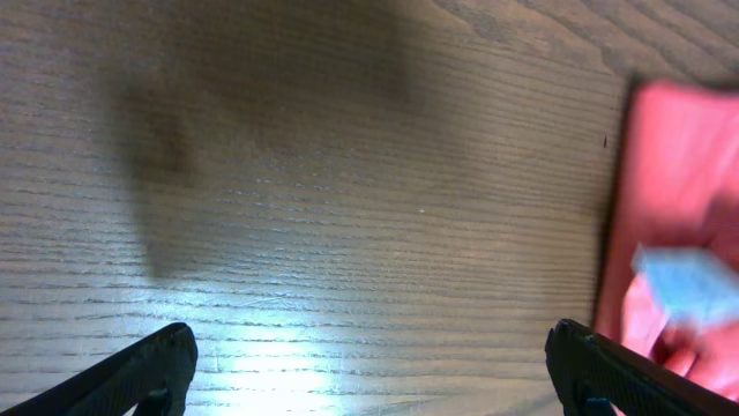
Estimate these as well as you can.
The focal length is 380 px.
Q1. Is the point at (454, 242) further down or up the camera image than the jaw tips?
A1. The point at (454, 242) is further up in the camera image.

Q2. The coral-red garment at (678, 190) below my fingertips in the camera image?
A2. No.

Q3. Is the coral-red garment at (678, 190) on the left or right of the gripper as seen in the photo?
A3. The answer is right.

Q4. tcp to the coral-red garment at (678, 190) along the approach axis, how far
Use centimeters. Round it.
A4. Something like 14 centimeters.

